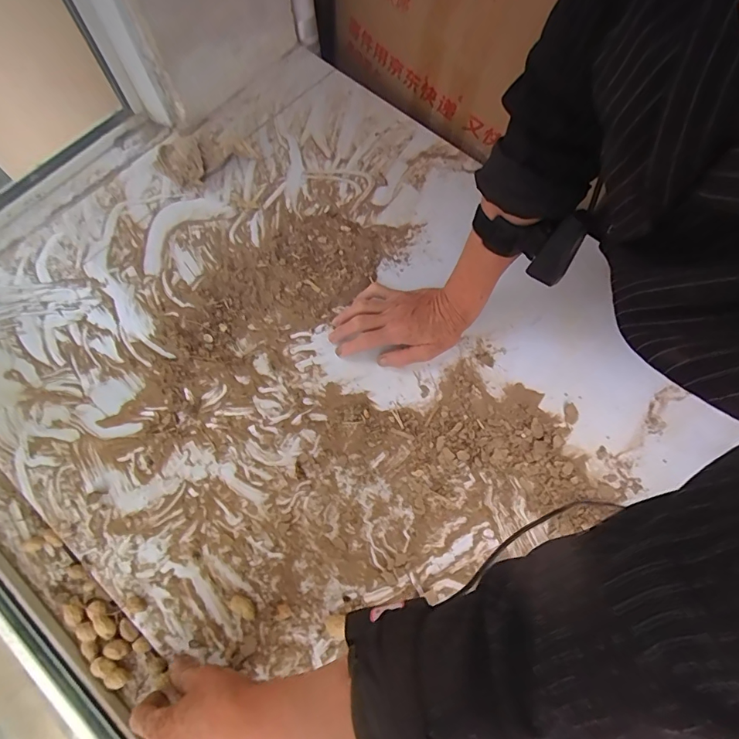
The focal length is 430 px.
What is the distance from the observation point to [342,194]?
0.585 m

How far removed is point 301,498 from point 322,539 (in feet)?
0.153

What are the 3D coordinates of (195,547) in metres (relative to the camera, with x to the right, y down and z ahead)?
(-0.176, 0.181, 0.438)

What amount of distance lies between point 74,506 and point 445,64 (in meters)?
0.689

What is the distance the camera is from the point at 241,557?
43.6 centimetres

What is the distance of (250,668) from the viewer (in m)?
0.405

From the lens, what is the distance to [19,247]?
539 millimetres

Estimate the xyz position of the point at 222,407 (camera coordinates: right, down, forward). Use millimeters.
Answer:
(-166, 43, 488)

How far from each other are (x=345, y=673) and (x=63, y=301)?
511 millimetres

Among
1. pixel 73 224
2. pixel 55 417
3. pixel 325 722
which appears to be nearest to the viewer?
pixel 325 722

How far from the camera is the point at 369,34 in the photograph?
25.35 inches

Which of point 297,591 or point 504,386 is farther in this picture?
point 504,386

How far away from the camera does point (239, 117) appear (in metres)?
0.619

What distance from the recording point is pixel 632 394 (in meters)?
0.502

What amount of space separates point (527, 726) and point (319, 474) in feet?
0.962

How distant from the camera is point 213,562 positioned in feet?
1.425

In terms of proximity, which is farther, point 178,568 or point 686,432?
point 686,432

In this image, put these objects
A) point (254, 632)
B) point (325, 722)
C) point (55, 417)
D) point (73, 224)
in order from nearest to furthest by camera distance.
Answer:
1. point (325, 722)
2. point (254, 632)
3. point (55, 417)
4. point (73, 224)

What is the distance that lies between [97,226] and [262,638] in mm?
525

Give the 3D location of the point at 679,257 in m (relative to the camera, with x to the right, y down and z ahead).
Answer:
(0.153, -0.055, 0.214)

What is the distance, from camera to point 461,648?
0.244m

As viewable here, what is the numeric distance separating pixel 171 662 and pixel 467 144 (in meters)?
0.721

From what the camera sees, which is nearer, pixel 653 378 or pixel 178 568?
pixel 178 568
